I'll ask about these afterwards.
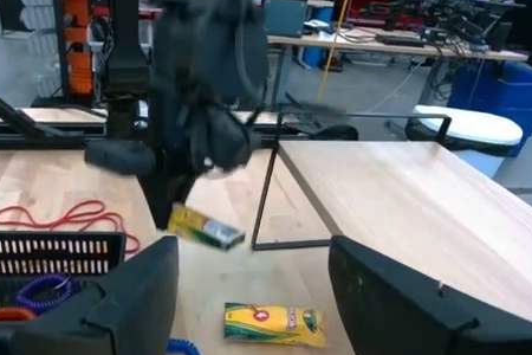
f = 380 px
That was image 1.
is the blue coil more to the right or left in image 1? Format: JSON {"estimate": "left"}
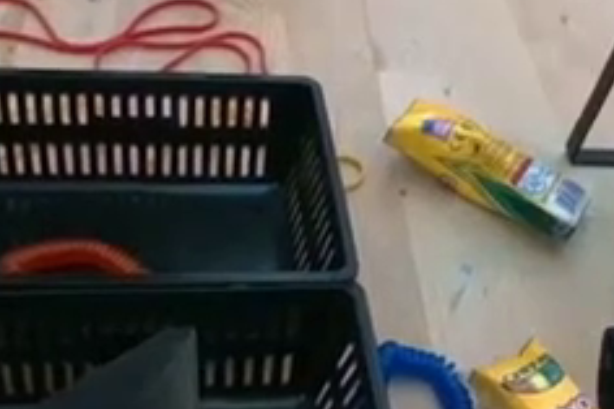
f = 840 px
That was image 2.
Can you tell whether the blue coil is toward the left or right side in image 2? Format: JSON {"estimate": "right"}
